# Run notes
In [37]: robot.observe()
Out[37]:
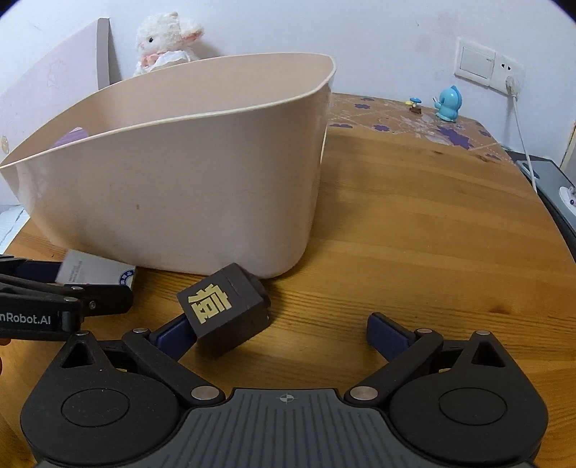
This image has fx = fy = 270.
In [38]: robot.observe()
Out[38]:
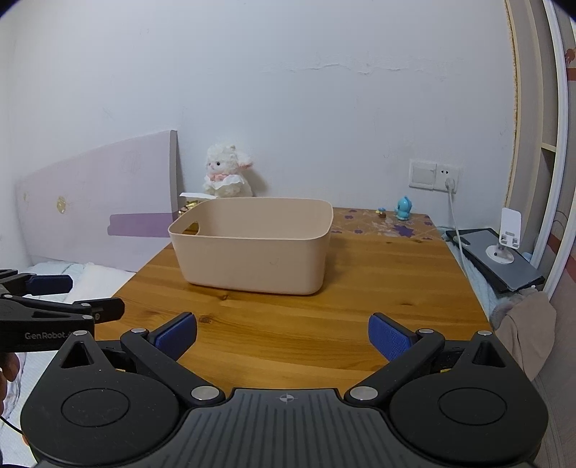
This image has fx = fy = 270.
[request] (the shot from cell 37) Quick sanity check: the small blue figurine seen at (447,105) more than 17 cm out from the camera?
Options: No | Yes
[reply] Yes
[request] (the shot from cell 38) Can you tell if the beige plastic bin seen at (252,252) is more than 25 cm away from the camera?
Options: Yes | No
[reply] Yes
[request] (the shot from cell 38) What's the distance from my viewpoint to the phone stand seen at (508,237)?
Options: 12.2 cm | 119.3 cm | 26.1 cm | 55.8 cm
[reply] 55.8 cm
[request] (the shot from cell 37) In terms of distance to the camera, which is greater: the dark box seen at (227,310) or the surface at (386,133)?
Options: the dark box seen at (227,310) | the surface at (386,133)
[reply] the surface at (386,133)
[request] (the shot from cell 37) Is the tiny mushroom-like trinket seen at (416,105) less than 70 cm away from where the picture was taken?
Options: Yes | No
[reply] Yes
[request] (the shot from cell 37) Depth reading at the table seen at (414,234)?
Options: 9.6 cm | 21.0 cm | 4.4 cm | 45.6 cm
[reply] 21.0 cm
